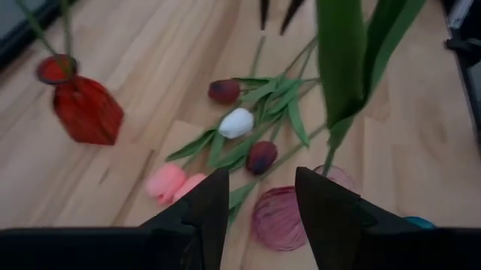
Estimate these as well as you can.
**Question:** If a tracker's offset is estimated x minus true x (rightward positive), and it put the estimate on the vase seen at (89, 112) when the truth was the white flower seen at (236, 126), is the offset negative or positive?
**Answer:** negative

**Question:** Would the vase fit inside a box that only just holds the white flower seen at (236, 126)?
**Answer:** no

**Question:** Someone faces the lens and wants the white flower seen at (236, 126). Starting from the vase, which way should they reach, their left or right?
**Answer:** left

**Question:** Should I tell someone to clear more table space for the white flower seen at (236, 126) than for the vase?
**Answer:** no

